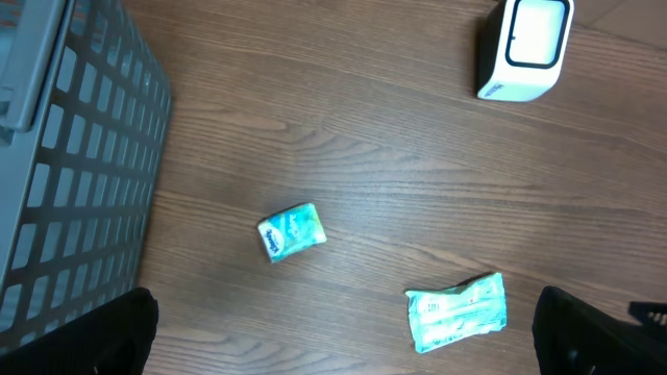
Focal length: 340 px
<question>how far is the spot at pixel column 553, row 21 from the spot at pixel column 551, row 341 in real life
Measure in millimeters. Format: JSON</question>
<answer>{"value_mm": 460}</answer>
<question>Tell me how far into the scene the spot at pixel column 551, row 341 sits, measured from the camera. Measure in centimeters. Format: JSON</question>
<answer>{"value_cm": 8.5}</answer>
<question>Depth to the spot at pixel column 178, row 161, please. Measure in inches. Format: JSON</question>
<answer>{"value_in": 17.2}</answer>
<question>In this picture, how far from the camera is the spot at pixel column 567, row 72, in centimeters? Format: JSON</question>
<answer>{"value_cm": 49.8}</answer>
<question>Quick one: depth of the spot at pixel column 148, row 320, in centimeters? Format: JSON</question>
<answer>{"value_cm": 8.8}</answer>
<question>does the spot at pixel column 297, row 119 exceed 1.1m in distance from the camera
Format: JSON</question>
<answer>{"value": false}</answer>
